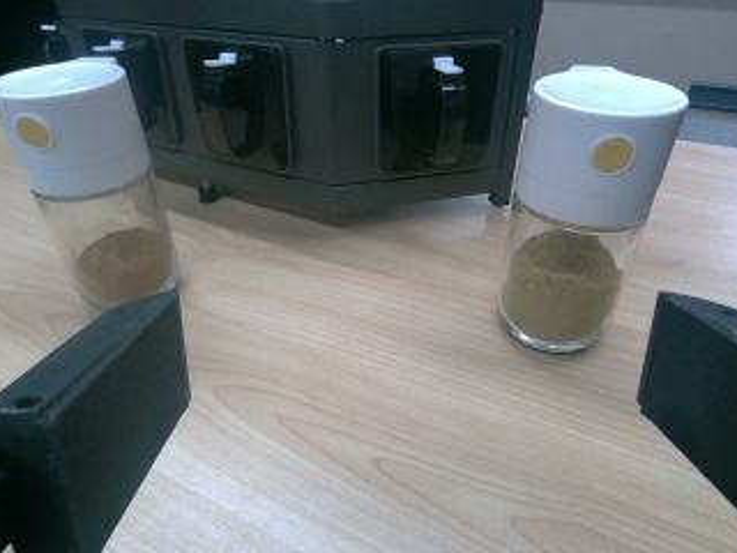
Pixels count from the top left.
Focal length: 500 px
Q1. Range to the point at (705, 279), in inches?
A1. approx. 12.7 inches

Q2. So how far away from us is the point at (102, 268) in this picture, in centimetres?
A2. approx. 27.6 centimetres

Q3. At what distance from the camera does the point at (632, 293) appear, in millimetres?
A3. approx. 314 millimetres

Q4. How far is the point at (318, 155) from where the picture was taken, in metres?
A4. approx. 0.332 metres

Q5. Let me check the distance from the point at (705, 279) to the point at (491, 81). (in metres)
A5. approx. 0.189 metres

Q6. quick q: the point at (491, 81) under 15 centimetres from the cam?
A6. no

